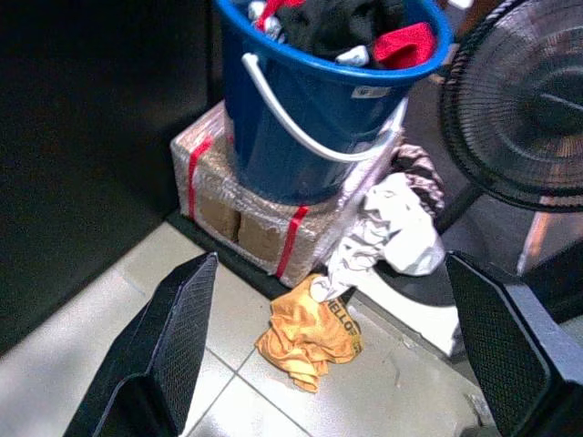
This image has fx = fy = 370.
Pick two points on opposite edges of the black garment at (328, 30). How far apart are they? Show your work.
Actual size ≈ 14.7 cm
Edge pixels: (283, 30), (394, 30)
Apparent size = 394 − 283 = 111 px
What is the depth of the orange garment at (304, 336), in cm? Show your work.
Actual size ≈ 18.8 cm
Edge pixels: (274, 364), (342, 303)
Apparent size = √((342 − 274)² + (364 − 303)²) = 91 px
Distance = focal length × actual size / apparent size = 370 × 18.8 / 91 = 76.4 cm
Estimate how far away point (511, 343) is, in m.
0.075
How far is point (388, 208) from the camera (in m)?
0.792
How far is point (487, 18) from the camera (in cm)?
52.6
